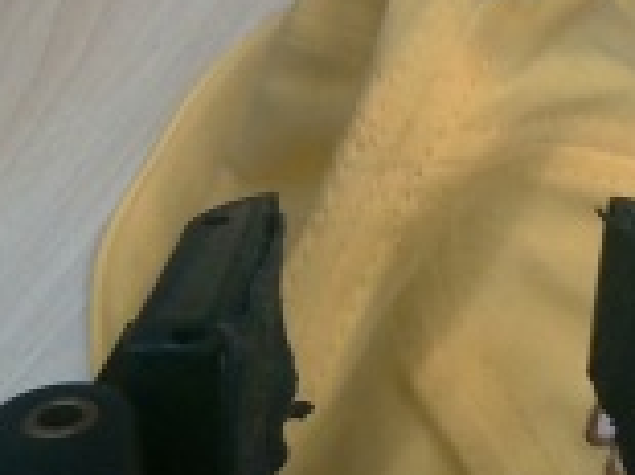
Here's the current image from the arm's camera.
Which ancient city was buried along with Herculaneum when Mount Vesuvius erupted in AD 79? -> Pompeii was buried in that eruption.
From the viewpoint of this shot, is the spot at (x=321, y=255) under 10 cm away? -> No.
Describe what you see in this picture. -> Two black gripper fingers are held over a crumpled yellow fabric item lying on a pale, streaked surface.
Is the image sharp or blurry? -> The image is rather blurry, with little fine detail.
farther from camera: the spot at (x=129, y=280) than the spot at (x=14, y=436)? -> Yes.
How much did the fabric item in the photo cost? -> The photo doesn't show a price, so I can't tell what it cost.
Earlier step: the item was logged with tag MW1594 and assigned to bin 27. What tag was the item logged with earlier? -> Tag MW1594.
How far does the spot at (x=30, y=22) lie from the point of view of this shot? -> 29.7 cm.
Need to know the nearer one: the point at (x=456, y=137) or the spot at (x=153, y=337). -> The spot at (x=153, y=337).
